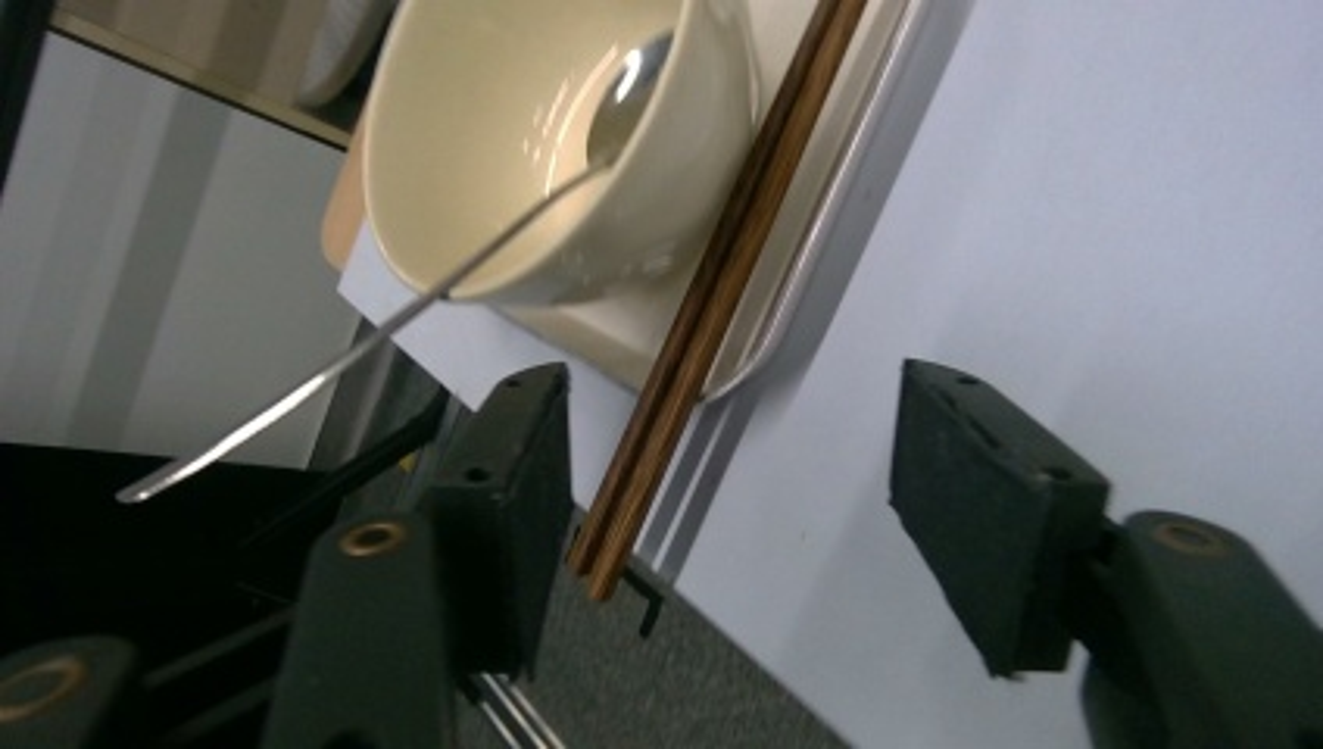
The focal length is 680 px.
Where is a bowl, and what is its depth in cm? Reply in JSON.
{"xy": [497, 73], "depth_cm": 21.2}
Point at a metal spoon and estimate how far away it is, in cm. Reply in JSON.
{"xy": [619, 117], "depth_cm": 20.0}
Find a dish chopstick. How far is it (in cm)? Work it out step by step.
Position in the image: (672, 388)
Edges: (690, 282), (739, 303)
Size in pixels = √((739 − 690)² + (303 − 282)²) = 53 px
Actual size ≈ 1.4 cm
Distance from the camera = focal length × actual size ÷ size in pixels = 680 × 1.4 ÷ 53 = 18.0 cm
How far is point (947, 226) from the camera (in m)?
0.161
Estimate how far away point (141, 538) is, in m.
1.037
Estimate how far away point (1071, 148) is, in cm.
14.7
